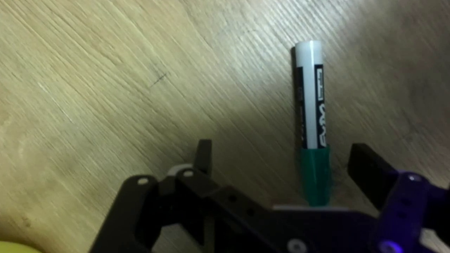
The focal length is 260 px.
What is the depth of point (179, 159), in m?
0.211
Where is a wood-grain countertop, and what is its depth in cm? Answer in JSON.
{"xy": [140, 98], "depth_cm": 20.8}
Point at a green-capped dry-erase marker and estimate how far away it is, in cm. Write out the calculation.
Pixel: (313, 115)
Edge pixels: (300, 124), (325, 122)
Apparent size = √((325 − 300)² + (124 − 122)²) = 25 px
Physical size ≈ 1.8 cm
Distance from the camera = focal length × physical size / apparent size = 260 × 1.8 / 25 = 18.7 cm
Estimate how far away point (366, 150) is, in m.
0.143
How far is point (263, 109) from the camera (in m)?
0.201
